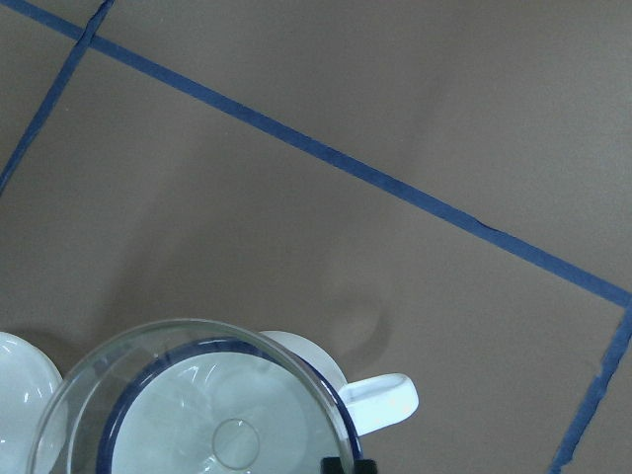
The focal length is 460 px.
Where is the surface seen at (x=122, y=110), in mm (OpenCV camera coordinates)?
(-131, -88, 312)

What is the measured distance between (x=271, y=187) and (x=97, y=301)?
137 millimetres

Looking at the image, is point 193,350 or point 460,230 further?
point 460,230

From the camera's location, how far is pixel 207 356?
0.213 m

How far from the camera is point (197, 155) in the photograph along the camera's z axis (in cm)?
30.3

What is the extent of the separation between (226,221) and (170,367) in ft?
0.359

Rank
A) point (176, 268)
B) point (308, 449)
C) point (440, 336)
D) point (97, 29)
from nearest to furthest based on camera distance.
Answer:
1. point (308, 449)
2. point (440, 336)
3. point (176, 268)
4. point (97, 29)

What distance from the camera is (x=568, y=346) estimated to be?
0.872ft

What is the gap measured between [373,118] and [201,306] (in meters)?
0.163

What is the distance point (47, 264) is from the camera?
12.07 inches

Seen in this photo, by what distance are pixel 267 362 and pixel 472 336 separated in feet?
0.430

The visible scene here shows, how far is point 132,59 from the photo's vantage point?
315mm

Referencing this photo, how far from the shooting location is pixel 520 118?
0.282m

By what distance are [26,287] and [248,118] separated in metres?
0.187

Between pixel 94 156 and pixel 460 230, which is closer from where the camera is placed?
pixel 460 230

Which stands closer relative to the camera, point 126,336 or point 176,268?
point 126,336

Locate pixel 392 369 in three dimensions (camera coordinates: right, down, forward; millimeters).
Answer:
(46, 79, 275)

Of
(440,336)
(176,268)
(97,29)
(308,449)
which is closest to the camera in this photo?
(308,449)

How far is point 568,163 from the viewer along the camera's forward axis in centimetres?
27.6

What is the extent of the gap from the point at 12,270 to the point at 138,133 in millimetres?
126

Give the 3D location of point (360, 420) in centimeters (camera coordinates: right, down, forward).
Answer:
(2.2, 8.7, 22.1)

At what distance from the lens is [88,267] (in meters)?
0.303

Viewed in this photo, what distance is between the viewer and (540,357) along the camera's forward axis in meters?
0.267
